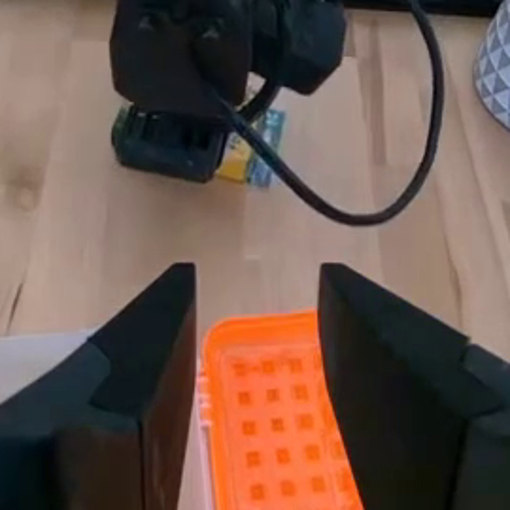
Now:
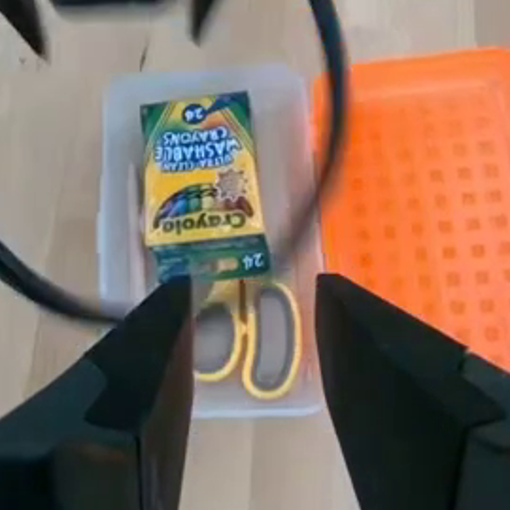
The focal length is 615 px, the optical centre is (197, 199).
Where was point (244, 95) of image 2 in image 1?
hidden
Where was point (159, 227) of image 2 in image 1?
out of view
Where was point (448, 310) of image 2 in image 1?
out of view
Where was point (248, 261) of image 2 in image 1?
out of view
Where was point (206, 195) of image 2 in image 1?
hidden
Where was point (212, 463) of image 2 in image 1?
out of view
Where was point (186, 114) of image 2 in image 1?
hidden
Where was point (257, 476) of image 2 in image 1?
out of view
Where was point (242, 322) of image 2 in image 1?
out of view
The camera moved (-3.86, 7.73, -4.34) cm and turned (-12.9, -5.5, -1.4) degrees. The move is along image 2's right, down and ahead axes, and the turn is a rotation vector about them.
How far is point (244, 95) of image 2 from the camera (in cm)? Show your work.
Match in image 1: hidden, so can't triangulate
Estimated depth ≈ 38.8 cm
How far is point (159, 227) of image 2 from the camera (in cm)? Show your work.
Match in image 1: out of view, so can't triangulate
Estimated depth ≈ 36.7 cm
